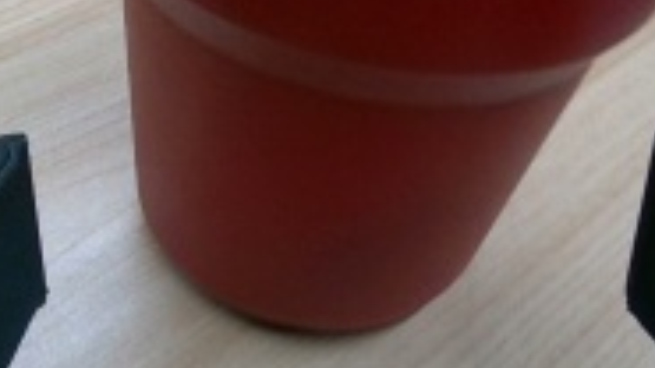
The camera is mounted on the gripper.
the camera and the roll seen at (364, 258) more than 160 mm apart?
not in view

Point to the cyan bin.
not visible

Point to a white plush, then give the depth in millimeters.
no white plush in this image

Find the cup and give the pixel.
(369, 40)

